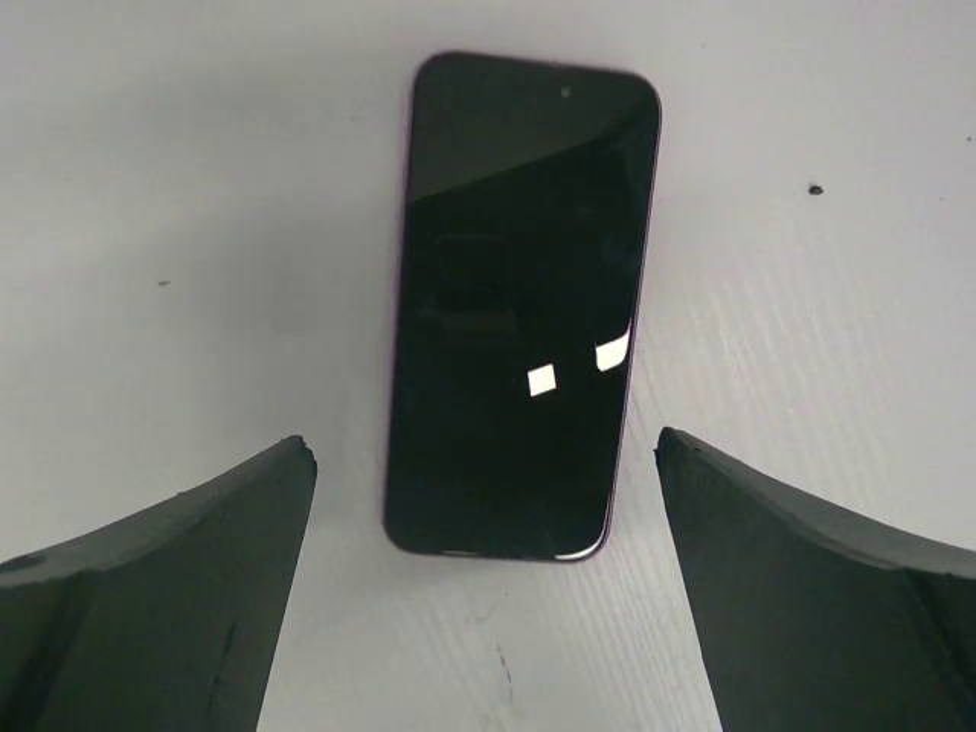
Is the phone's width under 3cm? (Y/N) N
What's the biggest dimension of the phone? 14.6cm
